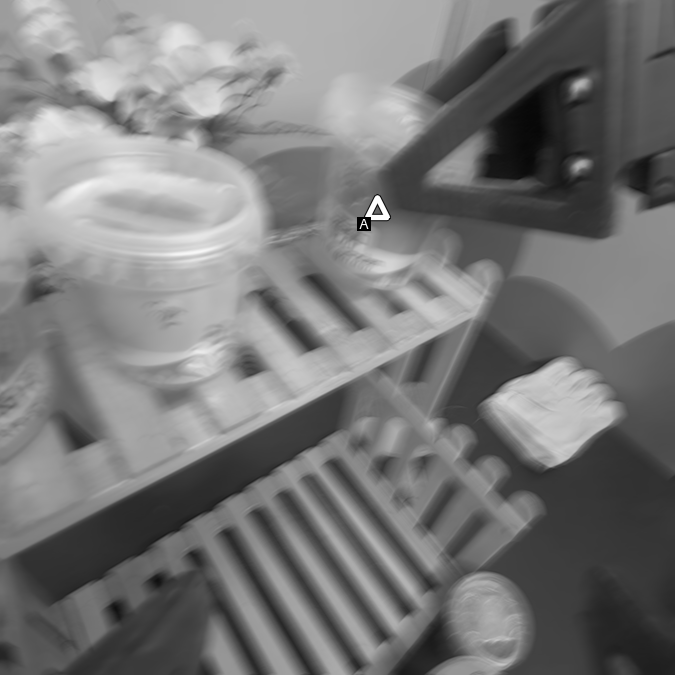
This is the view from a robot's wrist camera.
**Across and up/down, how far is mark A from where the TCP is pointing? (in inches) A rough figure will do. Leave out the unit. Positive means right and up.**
[0, 3]

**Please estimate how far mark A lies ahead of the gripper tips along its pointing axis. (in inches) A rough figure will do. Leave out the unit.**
4

